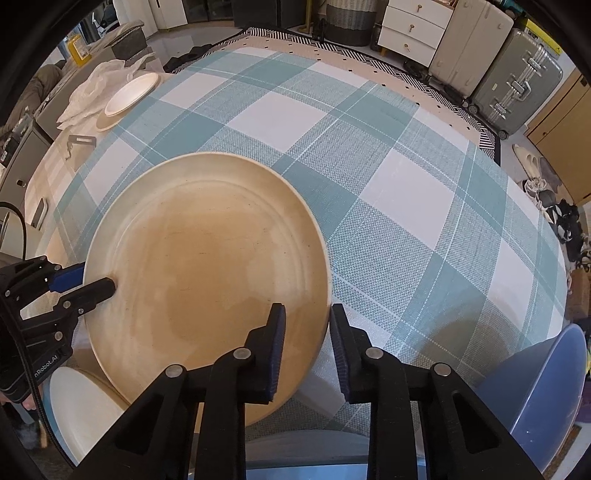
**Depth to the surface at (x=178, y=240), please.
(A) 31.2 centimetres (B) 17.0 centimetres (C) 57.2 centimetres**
B

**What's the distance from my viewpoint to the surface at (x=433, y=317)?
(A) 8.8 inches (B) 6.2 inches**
B

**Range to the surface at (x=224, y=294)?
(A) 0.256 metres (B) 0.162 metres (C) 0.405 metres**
B

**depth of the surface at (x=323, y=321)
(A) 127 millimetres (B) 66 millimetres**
A

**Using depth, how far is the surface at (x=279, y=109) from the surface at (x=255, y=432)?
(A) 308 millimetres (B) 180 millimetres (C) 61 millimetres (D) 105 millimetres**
A

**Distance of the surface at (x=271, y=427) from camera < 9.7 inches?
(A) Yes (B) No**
A

